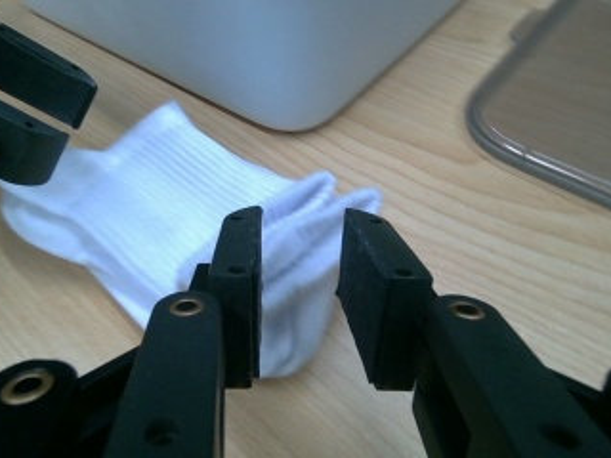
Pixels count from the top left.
Point (142, 231) is at a depth of 18.1 cm.
From the lens, point (63, 359) is about 15.2 cm away.
The real-world distance between point (237, 20) and point (342, 31) is approximately 4.9 cm.
Between point (304, 390) and point (514, 208), the more distant from the lens is point (514, 208).
In camera coordinates, point (83, 277) has a depth of 17.4 cm.
The camera sees point (237, 20) at a depth of 17.9 cm.
